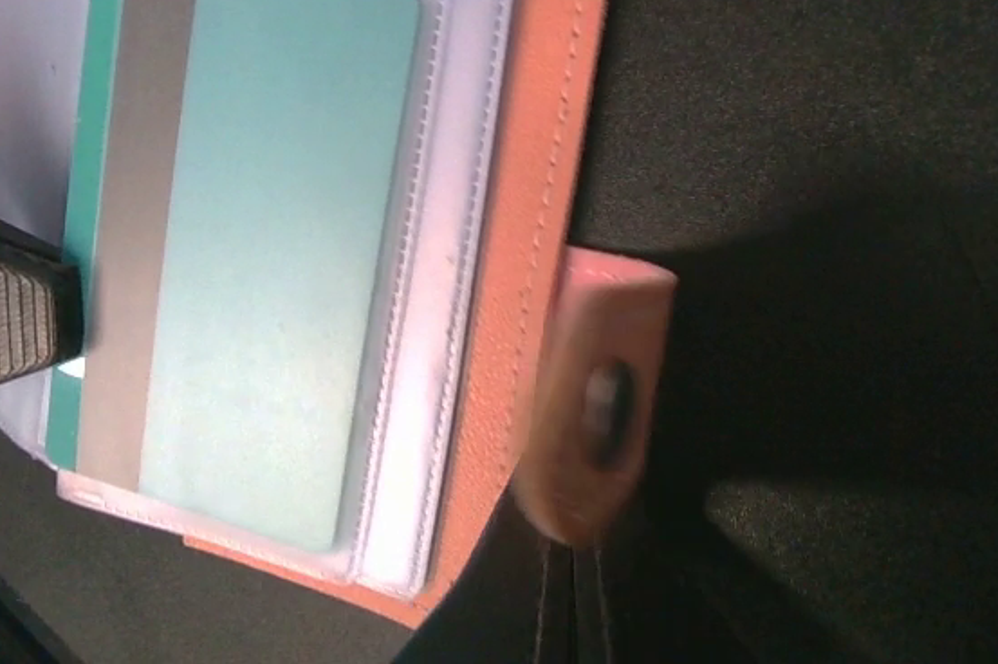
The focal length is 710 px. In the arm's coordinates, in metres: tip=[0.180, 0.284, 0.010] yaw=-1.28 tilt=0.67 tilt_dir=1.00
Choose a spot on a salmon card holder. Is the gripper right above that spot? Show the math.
Salmon card holder: at (323, 430)
Where the gripper would land: (587, 471)
Error right in the image ≈ -0.036 m
Error up in the image ≈ 0.006 m
Image right, in the arm's axes = (cos(yaw), sin(yaw)) = (cos(-1.28), sin(-1.28)) = (0.287, -0.958)
Image up, in the arm's axes = (-sin(yaw), cos(yaw)) = (0.958, 0.287)
Move = error right × image right + error up × image up = -0.036 × (0.287, -0.958) + 0.006 × (0.958, 0.287) = (-0.005, 0.036) m
New position = tip + move = (0.180, 0.284) + (-0.005, 0.036) = (0.175, 0.320) m
Length of the move = √((-0.005)² + 0.036²) = 0.036 m
Lined up (within 0.02 m)? 0.036 ≥ 0.02, so no
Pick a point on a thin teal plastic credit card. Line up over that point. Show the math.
Thin teal plastic credit card: at (246, 87)
Where the gripper would land: (587, 471)
Error right in the image ≈ -0.045 m
Error up in the image ≈ 0.056 m
Image right, in the arm's axes = (cos(yaw), sin(yaw)) = (cos(-1.28), sin(-1.28)) = (0.287, -0.958)
Image up, in the arm's axes = (-sin(yaw), cos(yaw)) = (0.958, 0.287)
Move = error right × image right + error up × image up = -0.045 × (0.287, -0.958) + 0.056 × (0.958, 0.287) = (0.041, 0.059) m
New position = tip + move = (0.180, 0.284) + (0.041, 0.059) = (0.221, 0.343) m
Length of the move = √(0.041² + 0.059²) = 0.072 m
Lined up already (within 0.02 m)? 0.072 ≥ 0.02, so no
